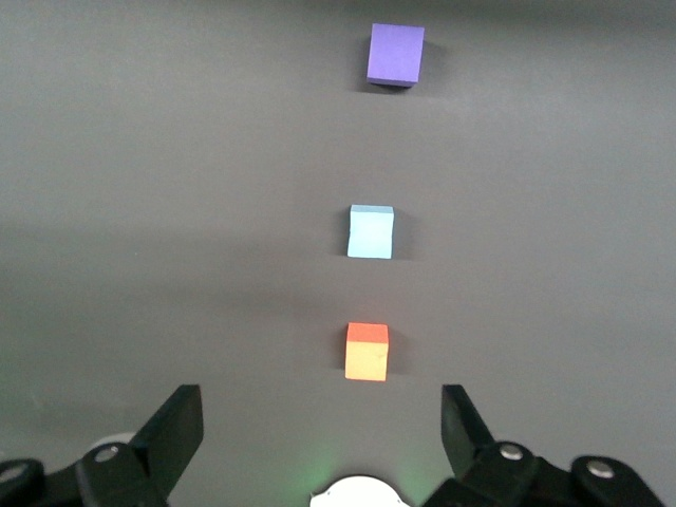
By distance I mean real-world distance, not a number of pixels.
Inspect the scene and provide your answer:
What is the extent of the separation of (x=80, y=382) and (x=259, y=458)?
0.346 metres

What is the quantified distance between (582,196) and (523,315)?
0.192m

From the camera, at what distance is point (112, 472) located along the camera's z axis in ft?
0.322

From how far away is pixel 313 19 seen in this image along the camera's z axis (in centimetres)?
52.8

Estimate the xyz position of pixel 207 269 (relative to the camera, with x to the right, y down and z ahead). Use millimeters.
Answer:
(-209, 23, 640)

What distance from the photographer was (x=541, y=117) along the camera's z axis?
54.3 cm

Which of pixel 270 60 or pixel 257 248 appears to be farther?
pixel 257 248

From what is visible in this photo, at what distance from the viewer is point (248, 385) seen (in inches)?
27.38

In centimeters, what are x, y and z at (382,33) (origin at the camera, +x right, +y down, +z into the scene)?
(4.9, -25.9, 47.4)

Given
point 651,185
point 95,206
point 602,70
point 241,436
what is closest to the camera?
point 602,70

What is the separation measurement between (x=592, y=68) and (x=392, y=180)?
291mm

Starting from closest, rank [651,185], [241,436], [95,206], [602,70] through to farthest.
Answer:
[602,70] → [651,185] → [95,206] → [241,436]

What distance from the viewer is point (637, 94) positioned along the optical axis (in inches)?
20.75

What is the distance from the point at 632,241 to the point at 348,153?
16.77 inches

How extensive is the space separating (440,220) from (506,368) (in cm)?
26.7

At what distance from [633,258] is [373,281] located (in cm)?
37.8

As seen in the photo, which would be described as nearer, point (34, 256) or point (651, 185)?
point (651, 185)

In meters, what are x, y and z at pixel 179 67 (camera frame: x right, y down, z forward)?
(-0.222, -0.258, 0.556)

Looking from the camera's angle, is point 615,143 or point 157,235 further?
point 157,235

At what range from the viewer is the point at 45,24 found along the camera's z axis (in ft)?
1.811

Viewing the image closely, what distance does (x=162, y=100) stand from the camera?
571 millimetres

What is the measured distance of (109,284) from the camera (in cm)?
66.0

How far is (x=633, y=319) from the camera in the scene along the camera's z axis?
614 mm
